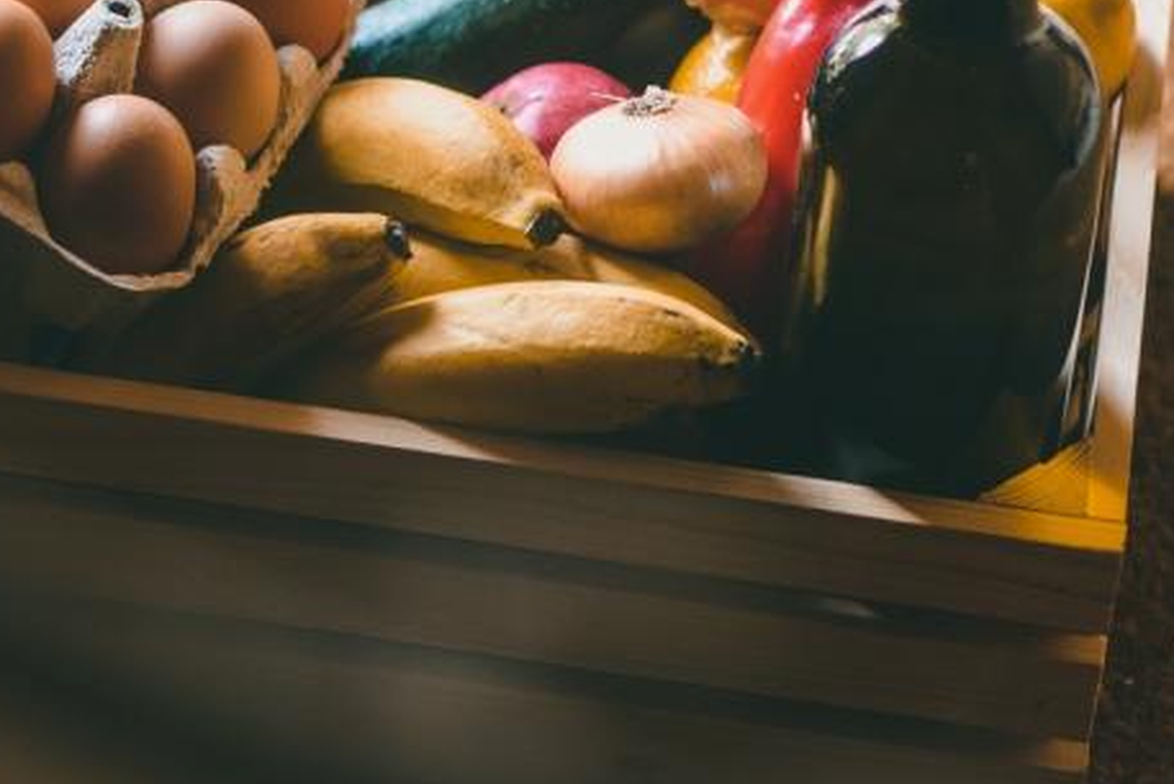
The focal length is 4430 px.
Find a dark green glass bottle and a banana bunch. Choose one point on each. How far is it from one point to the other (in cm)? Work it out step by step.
Dark green glass bottle: at (954, 165), depth ≈ 110.1 cm
Banana bunch: at (440, 284), depth ≈ 119.6 cm
Offset across the image ≈ 12.7 cm
Depth offset = 119.6 - 110.1 = 9.5 cm
Straight-line distance = sqrt(offset across the image^2 + depth offset^2) = sqrt(12.7^2 + 9.5^2) = 15.9 cm
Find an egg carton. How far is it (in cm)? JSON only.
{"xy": [91, 73], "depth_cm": 116.9}
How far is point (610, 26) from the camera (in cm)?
132.4
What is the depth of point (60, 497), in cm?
119.1
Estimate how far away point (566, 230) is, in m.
1.207
